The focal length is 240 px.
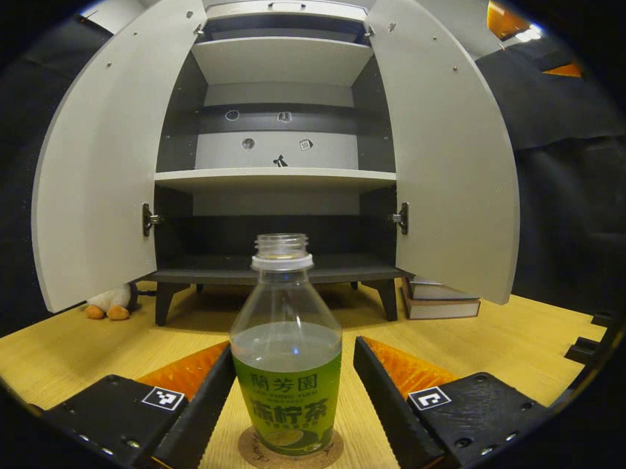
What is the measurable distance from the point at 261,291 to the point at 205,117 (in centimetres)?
69.2

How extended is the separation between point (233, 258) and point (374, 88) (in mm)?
578

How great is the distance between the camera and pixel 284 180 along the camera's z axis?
0.414 metres

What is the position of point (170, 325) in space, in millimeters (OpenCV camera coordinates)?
(-276, 205, 372)

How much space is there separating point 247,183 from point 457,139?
37.1 centimetres

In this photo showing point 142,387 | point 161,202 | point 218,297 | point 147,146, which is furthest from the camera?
point 218,297

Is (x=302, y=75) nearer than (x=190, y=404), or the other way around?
(x=190, y=404)

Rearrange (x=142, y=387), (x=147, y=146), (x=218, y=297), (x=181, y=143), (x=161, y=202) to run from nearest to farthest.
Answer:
(x=142, y=387) < (x=147, y=146) < (x=161, y=202) < (x=181, y=143) < (x=218, y=297)

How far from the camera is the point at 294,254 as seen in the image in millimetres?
111

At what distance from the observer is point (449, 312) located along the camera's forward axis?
16.21 inches

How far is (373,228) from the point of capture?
0.529m

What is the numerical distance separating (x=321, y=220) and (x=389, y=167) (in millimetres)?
244

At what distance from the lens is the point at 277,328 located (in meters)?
0.104

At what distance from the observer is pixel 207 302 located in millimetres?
513

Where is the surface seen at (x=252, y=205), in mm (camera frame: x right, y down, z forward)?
(-153, -85, 587)

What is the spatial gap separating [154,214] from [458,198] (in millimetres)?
456

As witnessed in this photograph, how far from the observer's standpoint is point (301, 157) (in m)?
0.629

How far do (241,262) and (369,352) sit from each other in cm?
39.6

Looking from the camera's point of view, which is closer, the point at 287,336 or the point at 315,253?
the point at 287,336

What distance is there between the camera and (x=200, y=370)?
93 mm

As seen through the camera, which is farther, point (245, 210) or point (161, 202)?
point (245, 210)

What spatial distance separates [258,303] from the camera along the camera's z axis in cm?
11.0

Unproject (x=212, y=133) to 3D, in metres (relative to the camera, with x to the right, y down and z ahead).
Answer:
(-0.285, -0.334, 0.582)
